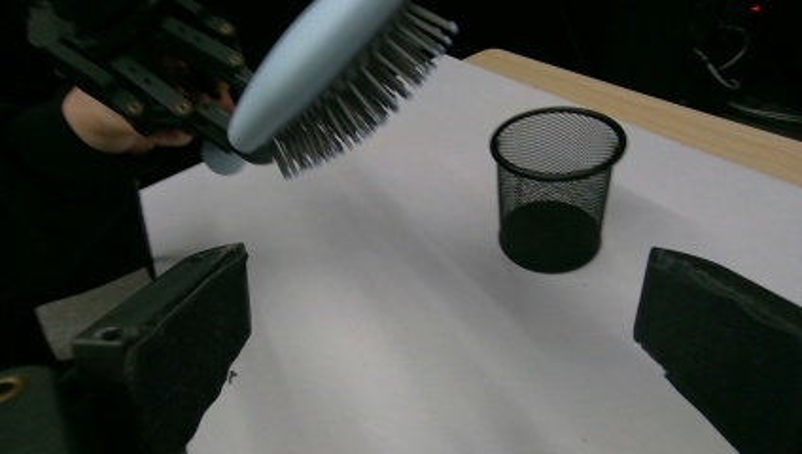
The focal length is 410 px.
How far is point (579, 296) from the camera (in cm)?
30.1
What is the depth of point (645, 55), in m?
1.257
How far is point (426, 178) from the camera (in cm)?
44.1
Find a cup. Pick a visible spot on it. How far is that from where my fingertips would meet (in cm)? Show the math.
Where the fingertips would meet: at (432, 251), depth ≈ 11.2 cm
Cup: at (558, 146), depth ≈ 33.0 cm
Forward = object depth - fingertip depth = 33.0 - 11.2 = 21.8 cm
Right of the fingertips ≈ 11.9 cm
Down from the fingertips ≈ -7.1 cm
Total distance = sqrt(forward^2 + right^2 + down^2) = sqrt(21.8^2 + 11.9^2 + (-7.1)^2) = 25.8 cm
